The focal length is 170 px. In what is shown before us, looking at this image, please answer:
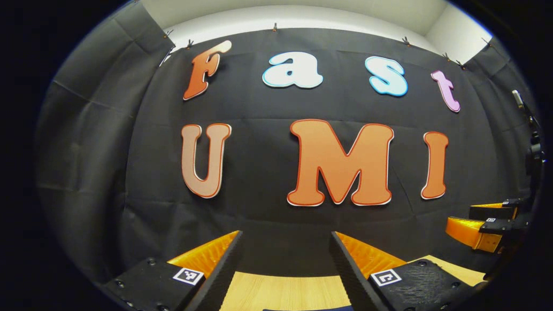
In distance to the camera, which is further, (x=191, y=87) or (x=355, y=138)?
(x=191, y=87)

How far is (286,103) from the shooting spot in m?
0.589

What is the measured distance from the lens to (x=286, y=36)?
638 millimetres

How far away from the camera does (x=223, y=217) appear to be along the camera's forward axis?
1.957 feet

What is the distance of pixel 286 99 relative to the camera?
1.939 feet

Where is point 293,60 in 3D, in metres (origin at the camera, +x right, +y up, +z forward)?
(0.062, 0.451, 0.612)

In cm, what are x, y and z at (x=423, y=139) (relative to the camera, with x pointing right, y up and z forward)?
(58.8, 8.2, 49.7)

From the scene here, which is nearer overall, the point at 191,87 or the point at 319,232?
the point at 319,232

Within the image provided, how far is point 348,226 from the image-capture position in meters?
0.515

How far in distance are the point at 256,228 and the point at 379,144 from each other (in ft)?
1.837

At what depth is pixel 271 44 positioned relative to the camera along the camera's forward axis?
647 millimetres

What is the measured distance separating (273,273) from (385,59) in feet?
3.921

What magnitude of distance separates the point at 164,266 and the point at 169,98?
0.917 m

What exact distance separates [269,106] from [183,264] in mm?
595

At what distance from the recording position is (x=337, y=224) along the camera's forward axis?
0.520 m

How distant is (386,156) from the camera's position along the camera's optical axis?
514 millimetres

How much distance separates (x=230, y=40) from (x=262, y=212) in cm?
94.6

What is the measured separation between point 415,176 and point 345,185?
306 mm

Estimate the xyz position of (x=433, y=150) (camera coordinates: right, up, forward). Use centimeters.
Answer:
(63.9, 3.2, 48.1)

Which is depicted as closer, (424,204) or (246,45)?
(424,204)

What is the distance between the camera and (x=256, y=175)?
57.8 centimetres
